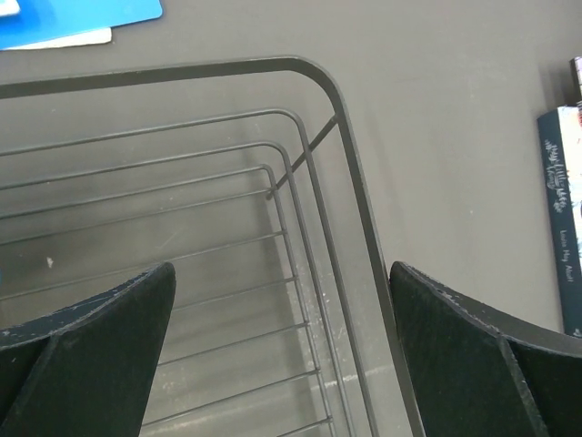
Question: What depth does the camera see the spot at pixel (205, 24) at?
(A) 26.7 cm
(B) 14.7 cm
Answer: A

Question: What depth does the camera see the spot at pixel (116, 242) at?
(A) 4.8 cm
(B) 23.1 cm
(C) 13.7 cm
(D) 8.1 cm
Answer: B

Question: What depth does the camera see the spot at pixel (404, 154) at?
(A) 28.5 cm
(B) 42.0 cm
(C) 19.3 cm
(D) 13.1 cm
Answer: A

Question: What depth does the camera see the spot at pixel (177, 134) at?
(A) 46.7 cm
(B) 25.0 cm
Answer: B

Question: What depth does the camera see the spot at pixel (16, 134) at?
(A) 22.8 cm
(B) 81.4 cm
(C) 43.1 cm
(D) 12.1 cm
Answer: A

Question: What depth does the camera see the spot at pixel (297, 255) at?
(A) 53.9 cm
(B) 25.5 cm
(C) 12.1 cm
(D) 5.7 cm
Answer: B

